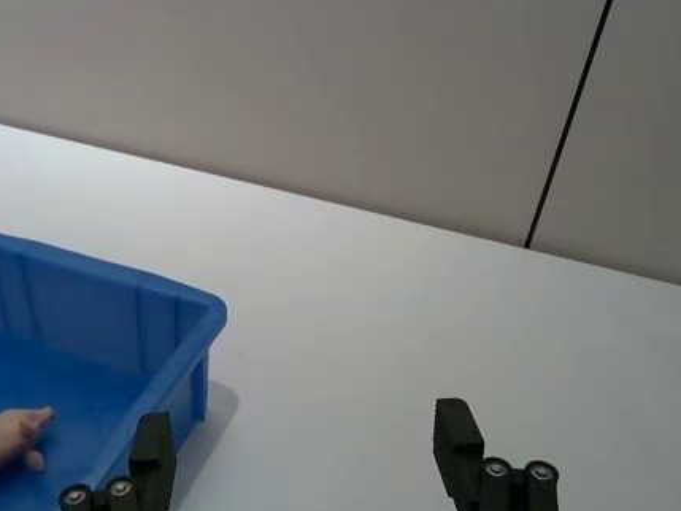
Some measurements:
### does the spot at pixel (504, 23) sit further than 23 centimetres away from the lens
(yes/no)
Yes

